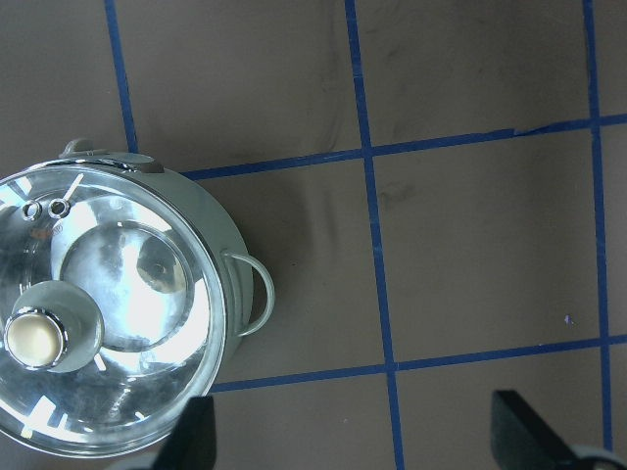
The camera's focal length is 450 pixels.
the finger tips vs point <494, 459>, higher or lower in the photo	higher
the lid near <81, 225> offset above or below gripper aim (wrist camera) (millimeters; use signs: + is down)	-43
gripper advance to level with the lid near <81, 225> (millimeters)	265
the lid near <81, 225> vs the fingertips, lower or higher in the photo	higher
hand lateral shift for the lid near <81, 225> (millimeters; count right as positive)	-229
